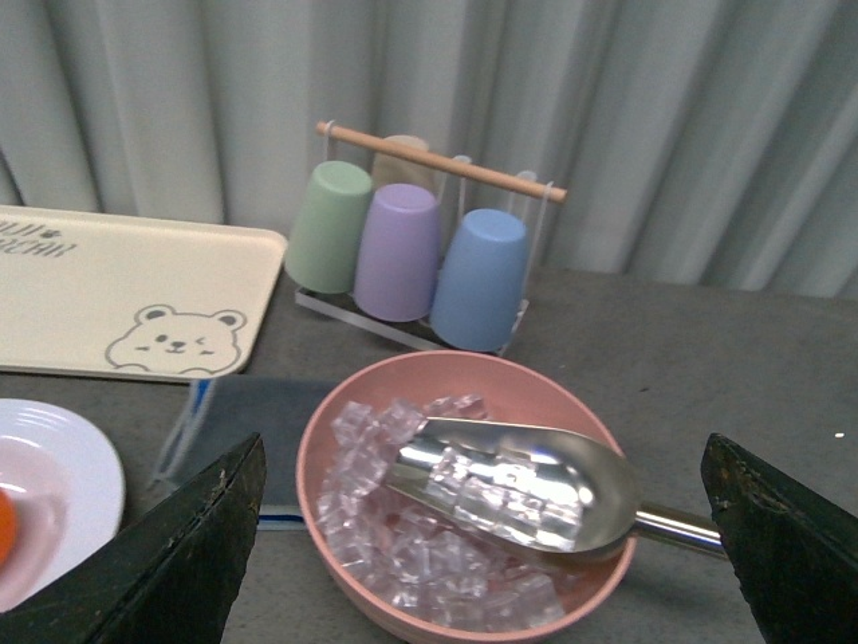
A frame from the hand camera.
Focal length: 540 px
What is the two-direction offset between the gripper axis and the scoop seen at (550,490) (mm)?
The sideways and vertical offset from the gripper's axis to the scoop seen at (550,490) is 63 millimeters right and 170 millimeters down.
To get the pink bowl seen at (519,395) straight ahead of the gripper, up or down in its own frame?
For pointing at the pink bowl seen at (519,395), the required vertical shift in the gripper frame is down.
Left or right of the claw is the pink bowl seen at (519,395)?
The answer is right.
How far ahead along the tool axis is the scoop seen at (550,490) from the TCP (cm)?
Approx. 14.8 centimeters.
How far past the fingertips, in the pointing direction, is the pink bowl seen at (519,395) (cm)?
23.9 centimeters more.
